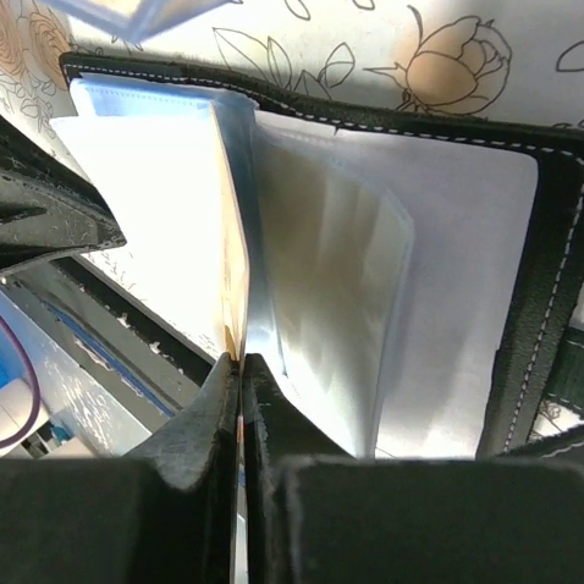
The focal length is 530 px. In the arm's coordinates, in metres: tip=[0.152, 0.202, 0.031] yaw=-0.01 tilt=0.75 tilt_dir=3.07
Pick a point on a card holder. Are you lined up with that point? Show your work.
Card holder: at (547, 361)
Going straight down, the gripper lands at: (300, 310)
Error right in the picture ~ 0.063 m
Error up in the picture ~ 0.034 m (measured in the arm's xy plane; from this camera angle, the point appears below the landing spot)
Picture right, in the arm's axes = (cos(yaw), sin(yaw)) = (cos(-0.01), sin(-0.01)) = (1.000, -0.010)
Picture up, in the arm's axes = (-sin(yaw), cos(yaw)) = (0.010, 1.000)
Move = error right * picture right + error up * picture up = 0.063 * (1.000, -0.010) + 0.034 * (0.010, 1.000) = (0.063, 0.033) m
Goal = tip + move = (0.152, 0.202) + (0.063, 0.033) = (0.215, 0.235) m
Length of the move = sqrt(0.063**2 + 0.033**2) = 0.071 m
Lined up (within 0.02 m)? 0.071 >= 0.02, so no
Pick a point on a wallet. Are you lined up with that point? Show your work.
Wallet: at (390, 253)
Going straight down, the gripper lands at: (300, 310)
Error right in the picture ~ 0.024 m
Error up in the picture ~ 0.040 m
Picture right, in the arm's axes = (cos(yaw), sin(yaw)) = (cos(-0.01), sin(-0.01)) = (1.000, -0.010)
Picture up, in the arm's axes = (-sin(yaw), cos(yaw)) = (0.010, 1.000)
Move = error right * picture right + error up * picture up = 0.024 * (1.000, -0.010) + 0.040 * (0.010, 1.000) = (0.024, 0.040) m
Goal = tip + move = (0.152, 0.202) + (0.024, 0.040) = (0.176, 0.242) m
Length of the move = sqrt(0.024**2 + 0.040**2) = 0.047 m
Lined up (within 0.02 m)? 0.047 >= 0.02, so no
